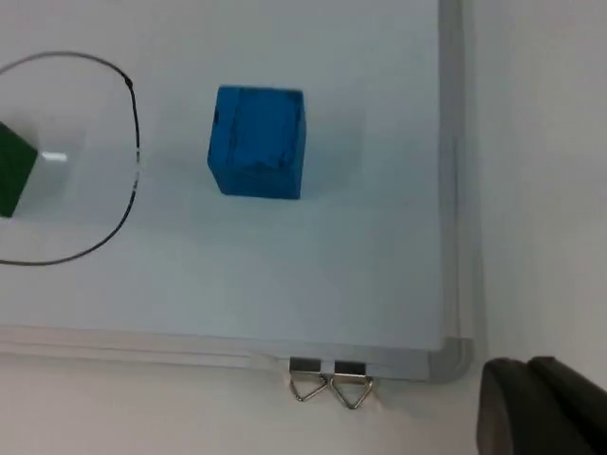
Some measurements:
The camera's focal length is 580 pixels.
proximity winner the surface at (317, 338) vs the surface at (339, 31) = surface at (317, 338)
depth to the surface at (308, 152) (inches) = 15
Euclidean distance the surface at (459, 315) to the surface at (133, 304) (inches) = 7
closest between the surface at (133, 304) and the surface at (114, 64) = surface at (133, 304)
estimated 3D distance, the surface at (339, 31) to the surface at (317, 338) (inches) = 8
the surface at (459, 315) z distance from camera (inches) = 13
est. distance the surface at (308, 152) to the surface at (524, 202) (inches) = 5
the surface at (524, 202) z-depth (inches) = 14
